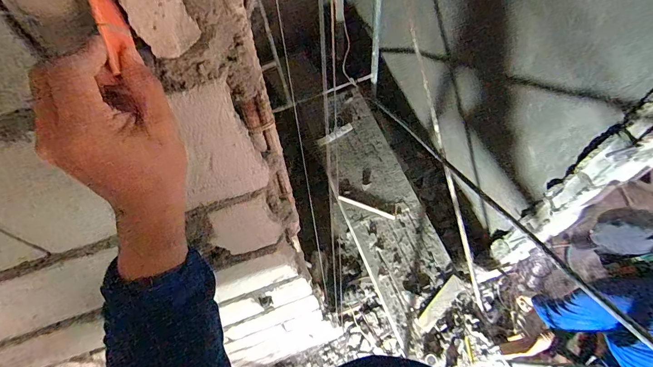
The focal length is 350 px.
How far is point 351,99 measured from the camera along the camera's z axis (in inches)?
87.26

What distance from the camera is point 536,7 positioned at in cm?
121.0

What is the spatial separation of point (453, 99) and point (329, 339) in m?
1.40

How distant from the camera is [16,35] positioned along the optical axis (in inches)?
9.08

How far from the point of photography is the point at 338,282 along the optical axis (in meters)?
2.15

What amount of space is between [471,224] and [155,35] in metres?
2.03

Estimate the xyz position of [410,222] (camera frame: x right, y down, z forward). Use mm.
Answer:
(445, 207, 1847)

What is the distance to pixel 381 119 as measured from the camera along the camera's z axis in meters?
2.36

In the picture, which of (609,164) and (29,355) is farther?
(609,164)

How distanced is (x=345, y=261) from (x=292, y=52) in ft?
4.32

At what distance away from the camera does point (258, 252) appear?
67.1 cm

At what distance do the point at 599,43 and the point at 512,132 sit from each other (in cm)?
49.9

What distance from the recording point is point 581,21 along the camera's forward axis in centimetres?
107.2

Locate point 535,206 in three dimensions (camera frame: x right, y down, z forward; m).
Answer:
(0.892, 0.100, 1.494)

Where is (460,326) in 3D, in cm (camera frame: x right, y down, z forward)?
(61.4, 65.3, 160.1)

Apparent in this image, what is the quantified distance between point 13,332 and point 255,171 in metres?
0.51

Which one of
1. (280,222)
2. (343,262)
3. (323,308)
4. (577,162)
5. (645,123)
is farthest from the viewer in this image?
(343,262)

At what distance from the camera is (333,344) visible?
80.43 inches

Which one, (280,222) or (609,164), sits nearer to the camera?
(280,222)

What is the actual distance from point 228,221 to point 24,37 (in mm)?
346

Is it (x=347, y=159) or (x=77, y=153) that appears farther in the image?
(x=347, y=159)

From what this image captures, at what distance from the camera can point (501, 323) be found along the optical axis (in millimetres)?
1987

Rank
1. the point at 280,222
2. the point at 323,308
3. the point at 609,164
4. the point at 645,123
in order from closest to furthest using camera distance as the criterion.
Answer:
the point at 280,222, the point at 645,123, the point at 609,164, the point at 323,308
